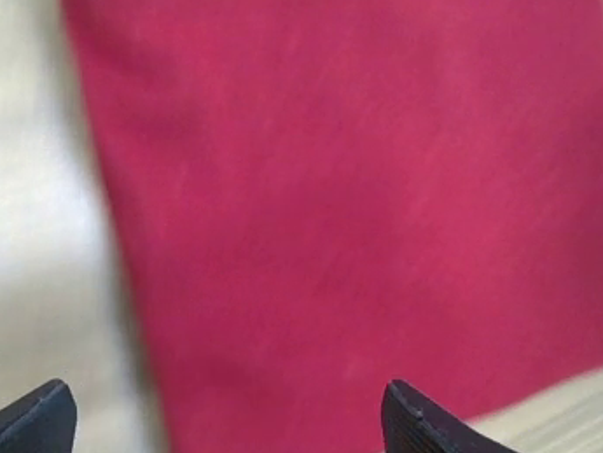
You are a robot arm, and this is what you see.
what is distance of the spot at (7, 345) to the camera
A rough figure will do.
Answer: 9 inches
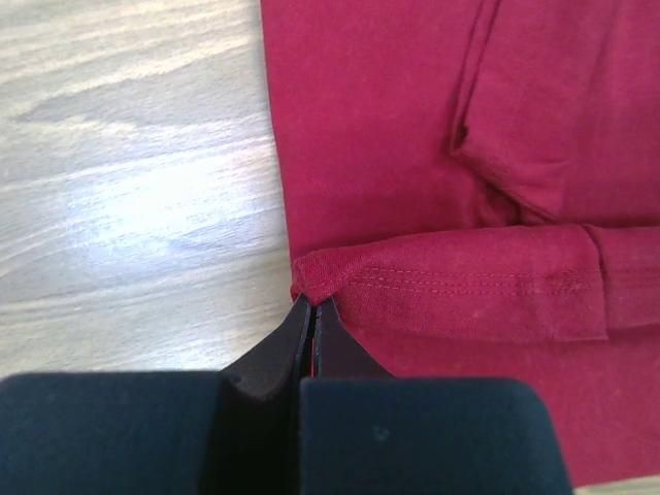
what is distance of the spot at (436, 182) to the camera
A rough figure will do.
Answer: 8 inches
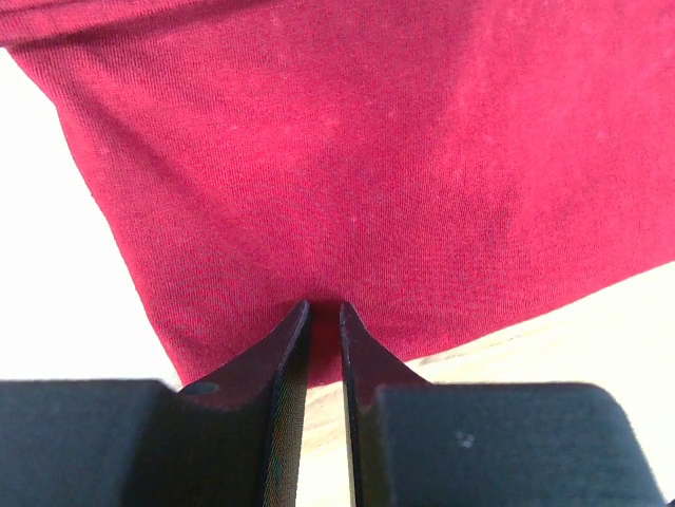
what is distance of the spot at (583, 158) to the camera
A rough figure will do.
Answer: 6 inches
